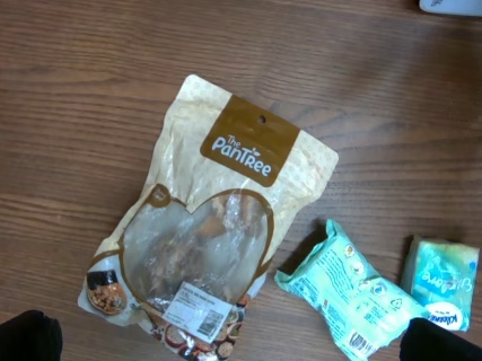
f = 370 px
In this image, the depth of the tan Pantree snack bag is roughly 305 millimetres.
The tan Pantree snack bag measures 129 millimetres across.
The longest visible dimension of the tan Pantree snack bag is 217 millimetres.
